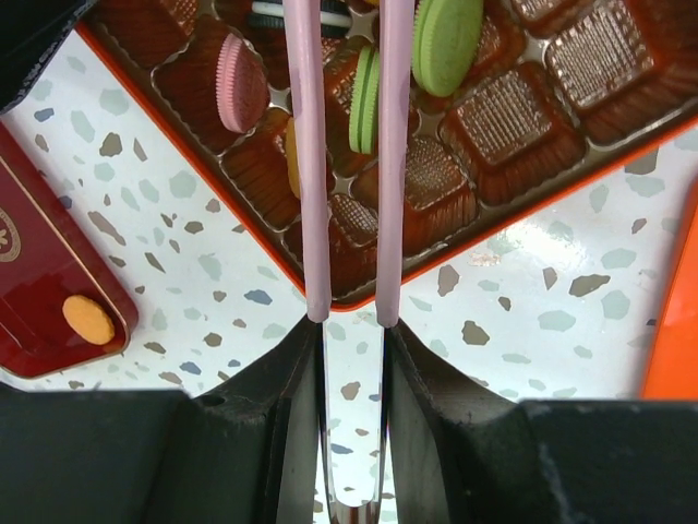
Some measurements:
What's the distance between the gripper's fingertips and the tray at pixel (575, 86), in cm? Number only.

13.7

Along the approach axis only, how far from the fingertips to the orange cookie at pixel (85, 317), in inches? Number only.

3.8

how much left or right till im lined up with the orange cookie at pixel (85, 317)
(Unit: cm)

20.6 to the left

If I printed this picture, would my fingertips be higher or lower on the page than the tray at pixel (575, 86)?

lower

